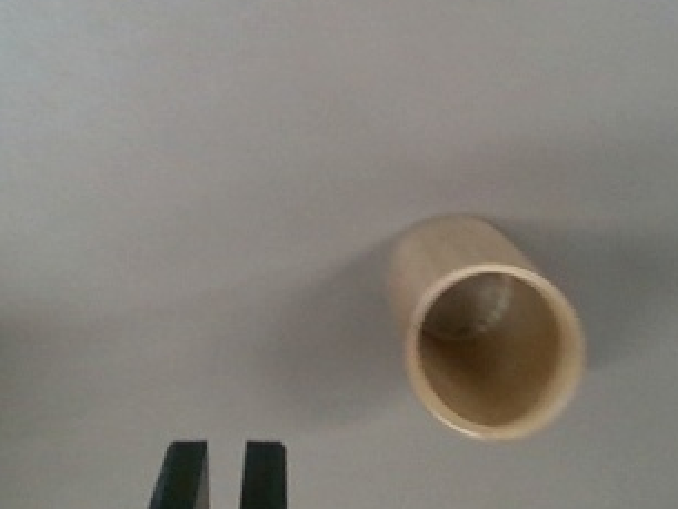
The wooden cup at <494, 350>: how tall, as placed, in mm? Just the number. 129
